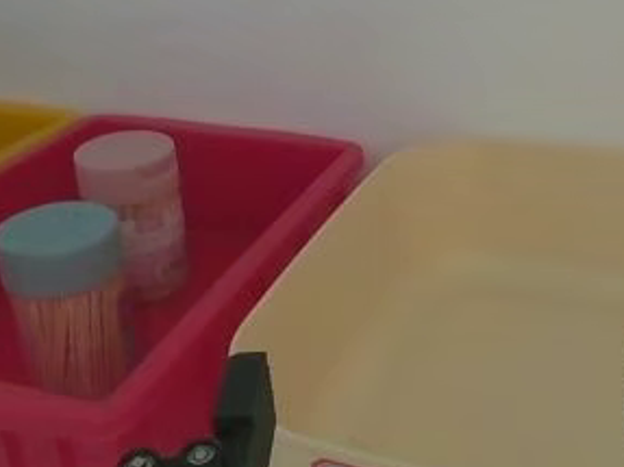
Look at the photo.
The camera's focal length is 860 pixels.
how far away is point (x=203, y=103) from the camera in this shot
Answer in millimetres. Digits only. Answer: 509
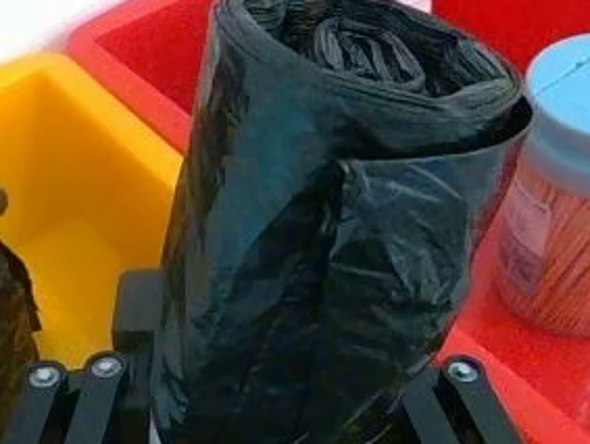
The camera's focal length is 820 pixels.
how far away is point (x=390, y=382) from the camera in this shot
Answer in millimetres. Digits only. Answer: 124
